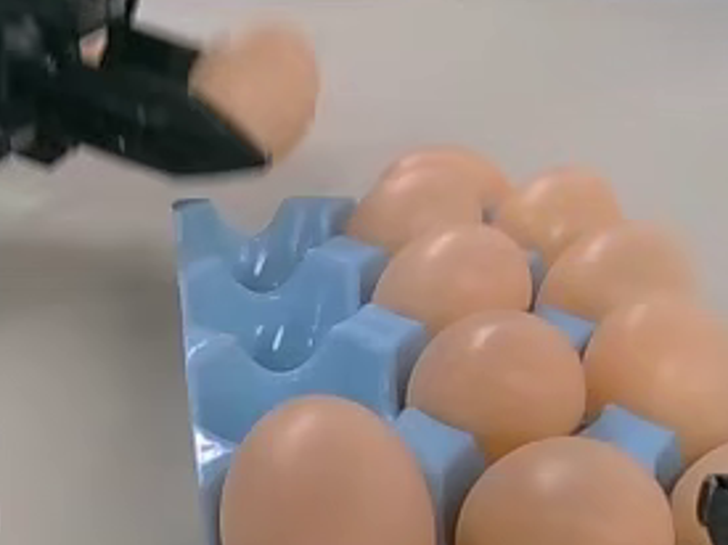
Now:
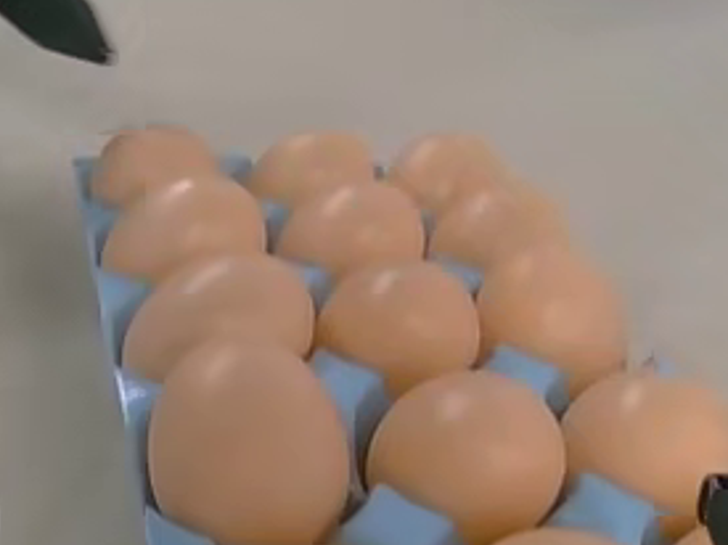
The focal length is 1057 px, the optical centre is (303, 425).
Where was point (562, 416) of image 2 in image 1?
[672, 488]
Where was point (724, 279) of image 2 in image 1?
out of view
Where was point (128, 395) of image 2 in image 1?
[204, 455]
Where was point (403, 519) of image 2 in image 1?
out of view
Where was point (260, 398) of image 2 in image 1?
[338, 465]
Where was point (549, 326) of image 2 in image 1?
[664, 385]
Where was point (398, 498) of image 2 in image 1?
out of view
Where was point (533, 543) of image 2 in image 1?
out of view
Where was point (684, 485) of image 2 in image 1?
out of view
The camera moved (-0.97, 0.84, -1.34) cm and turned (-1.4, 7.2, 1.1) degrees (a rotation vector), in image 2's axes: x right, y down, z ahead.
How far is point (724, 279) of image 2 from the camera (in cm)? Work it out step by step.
Same point in image 1: out of view, so can't triangulate
Estimated depth: about 40.3 cm
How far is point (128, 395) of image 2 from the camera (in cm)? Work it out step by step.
Same point in image 1: (204, 455)
Lens distortion: small
Without the rotation = (204, 455) rotated by (1.4, -7.2, -1.1) degrees = (68, 433)
Disparity in x = 68 - 128 = -60 px
Pixels from centre = 68 - 303 = -235 px
Depth = (focal length * move right - pixels from centre * move ahead) / disparity = (1057 * (-0.97) - (-235) * (-1.34)) / (-60) = (-1025.29 - 314.9) / (-60) = -1340.19 / (-60) = 22.3 cm
